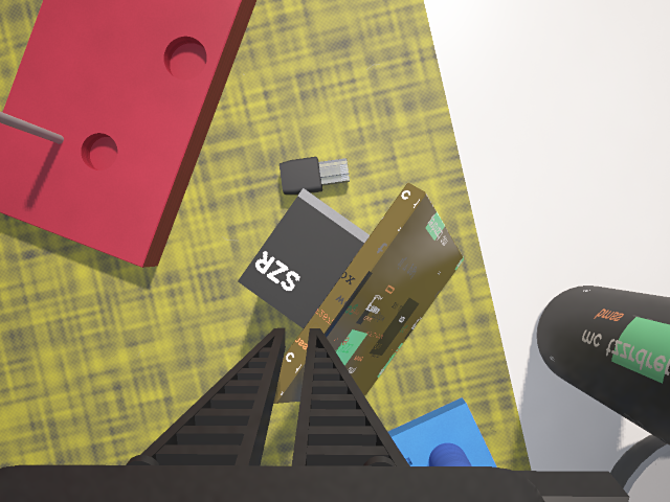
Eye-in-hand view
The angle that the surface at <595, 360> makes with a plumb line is 0 degrees.
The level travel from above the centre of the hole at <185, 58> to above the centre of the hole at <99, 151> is 2.5 inches.
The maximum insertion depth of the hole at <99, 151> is 0.3 inches.
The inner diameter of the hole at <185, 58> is 0.9 inches.
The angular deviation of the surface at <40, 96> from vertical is 90 degrees.
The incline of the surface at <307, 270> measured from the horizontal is 0 degrees.
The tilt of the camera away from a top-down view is 2 degrees.
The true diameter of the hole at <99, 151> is 0.8 inches.
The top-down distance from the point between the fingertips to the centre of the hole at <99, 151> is 5.3 inches.
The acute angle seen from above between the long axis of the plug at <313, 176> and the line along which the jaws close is 8 degrees.
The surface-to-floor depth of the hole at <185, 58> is 0.3 inches.
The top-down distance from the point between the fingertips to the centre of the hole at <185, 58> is 5.5 inches.
